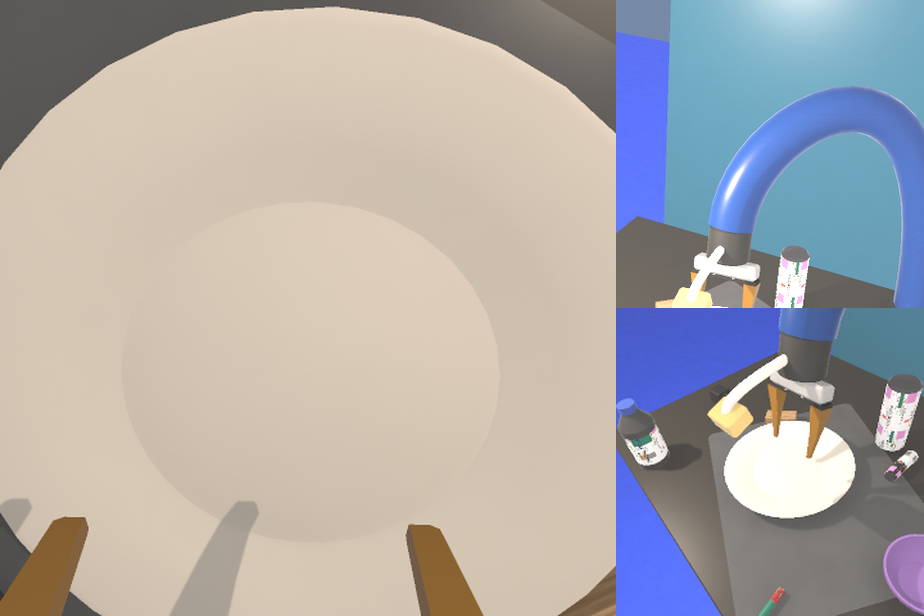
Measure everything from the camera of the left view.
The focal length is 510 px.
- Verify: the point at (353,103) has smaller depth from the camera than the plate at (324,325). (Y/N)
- Y.
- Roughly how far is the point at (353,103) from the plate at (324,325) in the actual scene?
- 6.9cm.
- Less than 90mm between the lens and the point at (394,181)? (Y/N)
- N.
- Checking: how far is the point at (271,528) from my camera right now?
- 19.8cm.
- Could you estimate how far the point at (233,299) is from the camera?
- 16.8cm.
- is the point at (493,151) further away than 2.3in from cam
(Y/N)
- Y.
